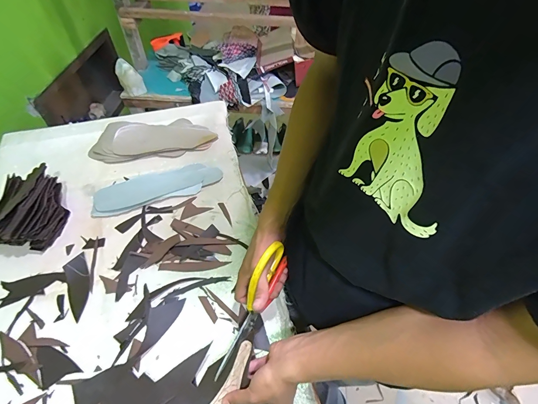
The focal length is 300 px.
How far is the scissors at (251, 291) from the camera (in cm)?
45.9
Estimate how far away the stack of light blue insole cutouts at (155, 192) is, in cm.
74.4
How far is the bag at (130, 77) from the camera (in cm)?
116.6
